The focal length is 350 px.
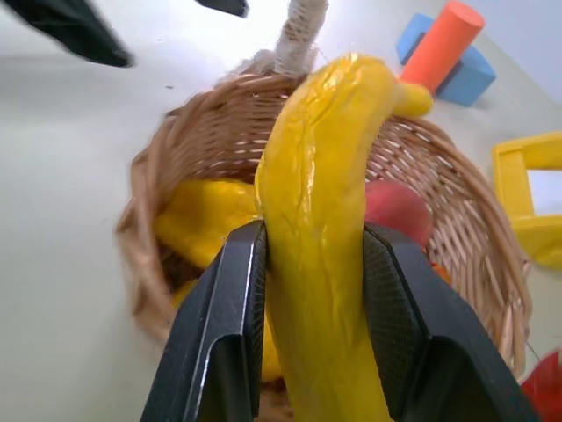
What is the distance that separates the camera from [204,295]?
0.216 feet

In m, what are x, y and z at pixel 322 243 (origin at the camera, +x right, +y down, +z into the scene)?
(0.011, 0.008, 0.084)

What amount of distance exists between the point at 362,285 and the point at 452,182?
0.163m

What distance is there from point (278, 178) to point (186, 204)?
0.108 metres

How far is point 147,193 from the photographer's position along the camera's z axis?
13.6 cm

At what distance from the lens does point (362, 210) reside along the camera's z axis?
91 millimetres

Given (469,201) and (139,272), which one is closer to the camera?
(139,272)

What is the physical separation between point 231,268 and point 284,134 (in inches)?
1.66

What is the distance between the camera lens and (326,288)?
0.273ft

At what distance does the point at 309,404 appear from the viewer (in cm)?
8.9

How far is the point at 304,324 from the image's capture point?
3.39 inches

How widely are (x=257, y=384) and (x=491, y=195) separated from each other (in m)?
0.187

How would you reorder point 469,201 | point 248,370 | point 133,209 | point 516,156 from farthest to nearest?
point 516,156 > point 469,201 > point 133,209 > point 248,370

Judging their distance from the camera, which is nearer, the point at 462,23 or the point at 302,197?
the point at 302,197

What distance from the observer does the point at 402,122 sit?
0.730ft

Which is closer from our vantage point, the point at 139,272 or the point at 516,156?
the point at 139,272

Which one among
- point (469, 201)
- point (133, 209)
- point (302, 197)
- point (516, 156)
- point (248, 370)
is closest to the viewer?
point (248, 370)

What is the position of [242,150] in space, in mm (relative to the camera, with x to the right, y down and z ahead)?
(-22, -39, 228)

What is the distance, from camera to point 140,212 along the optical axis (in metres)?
0.129

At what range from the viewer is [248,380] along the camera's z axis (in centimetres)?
6.4

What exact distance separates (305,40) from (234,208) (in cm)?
9.6

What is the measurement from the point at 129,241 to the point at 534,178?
379 millimetres

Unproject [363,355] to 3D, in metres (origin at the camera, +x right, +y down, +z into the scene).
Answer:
(0.021, 0.035, 0.084)
